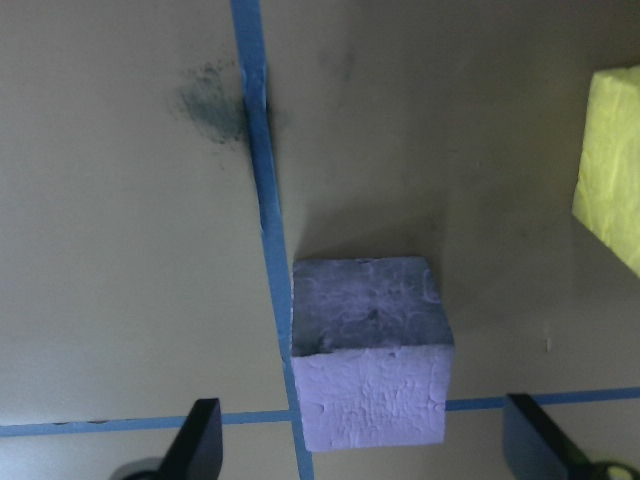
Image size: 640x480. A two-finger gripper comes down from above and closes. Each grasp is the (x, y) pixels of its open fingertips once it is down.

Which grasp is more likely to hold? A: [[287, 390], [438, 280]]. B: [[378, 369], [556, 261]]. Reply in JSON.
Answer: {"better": "A", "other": "finger_hits_object"}

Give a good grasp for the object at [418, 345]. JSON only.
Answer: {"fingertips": [[289, 390], [452, 292]]}

